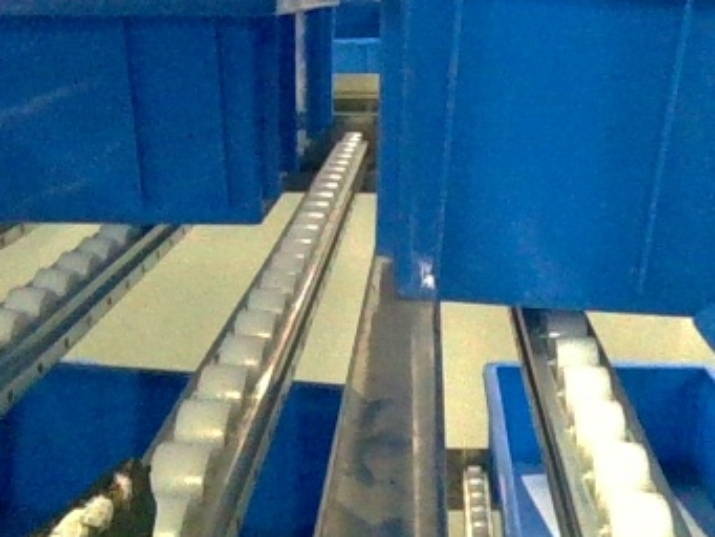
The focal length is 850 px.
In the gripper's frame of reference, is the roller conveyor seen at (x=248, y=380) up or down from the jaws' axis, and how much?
It's 0.171 meters down in the gripper's frame.
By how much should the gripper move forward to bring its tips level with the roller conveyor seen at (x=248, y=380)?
I'd say 0.252 meters.
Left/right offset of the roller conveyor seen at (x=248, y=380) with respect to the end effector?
Approximately 0.097 meters left.
